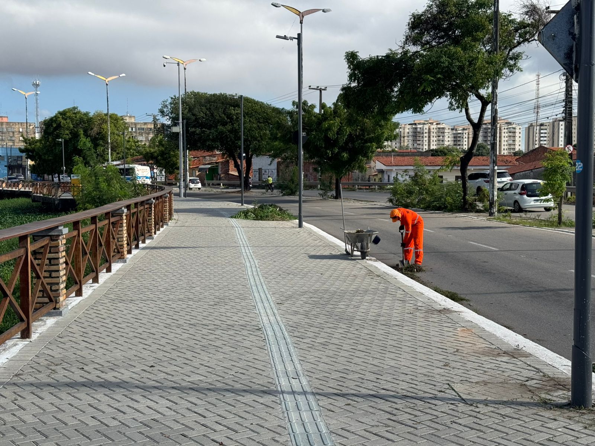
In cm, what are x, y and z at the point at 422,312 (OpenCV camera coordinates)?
(160, 114, 826)

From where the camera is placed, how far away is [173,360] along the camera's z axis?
595cm

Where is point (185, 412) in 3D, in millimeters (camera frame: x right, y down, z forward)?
(-800, 1356, 4633)

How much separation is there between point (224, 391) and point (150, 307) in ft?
11.9

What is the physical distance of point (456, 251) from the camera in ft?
50.4

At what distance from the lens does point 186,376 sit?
545 cm

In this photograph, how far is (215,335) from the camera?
22.8 feet

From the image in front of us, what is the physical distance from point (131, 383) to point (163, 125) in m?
60.0

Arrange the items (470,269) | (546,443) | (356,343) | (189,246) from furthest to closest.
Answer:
(189,246) → (470,269) → (356,343) → (546,443)

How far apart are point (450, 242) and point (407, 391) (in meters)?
12.7

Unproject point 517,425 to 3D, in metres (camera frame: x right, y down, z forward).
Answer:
(1.50, 1.38, 4.40)

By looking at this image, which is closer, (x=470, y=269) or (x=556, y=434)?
(x=556, y=434)

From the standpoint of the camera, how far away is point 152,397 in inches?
194

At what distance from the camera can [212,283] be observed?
1034cm

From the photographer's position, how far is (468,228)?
2122 cm

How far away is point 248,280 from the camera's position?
10656mm

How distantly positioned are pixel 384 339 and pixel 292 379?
67.7 inches

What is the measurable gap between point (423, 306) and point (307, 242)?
8.45m

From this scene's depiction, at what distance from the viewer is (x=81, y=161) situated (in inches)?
1013

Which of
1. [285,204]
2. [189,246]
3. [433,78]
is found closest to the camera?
[189,246]

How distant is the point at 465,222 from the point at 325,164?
598 inches

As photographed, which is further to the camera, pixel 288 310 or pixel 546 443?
pixel 288 310
